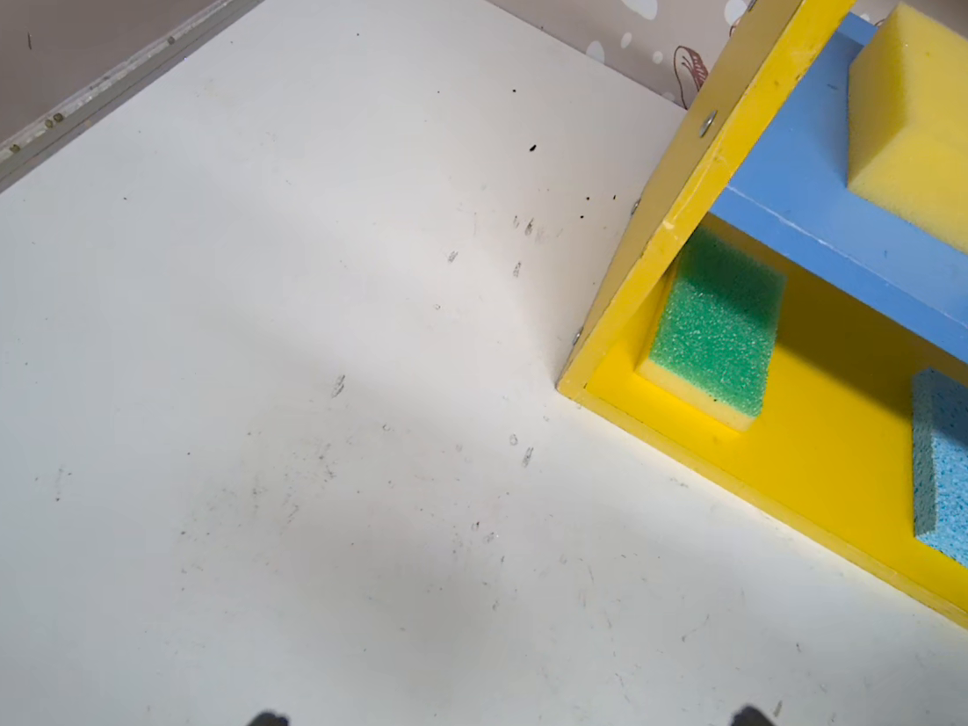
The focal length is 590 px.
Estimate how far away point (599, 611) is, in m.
0.272
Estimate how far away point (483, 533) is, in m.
0.274
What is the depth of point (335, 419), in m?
0.281
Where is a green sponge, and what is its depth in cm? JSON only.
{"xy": [715, 337], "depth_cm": 33.3}
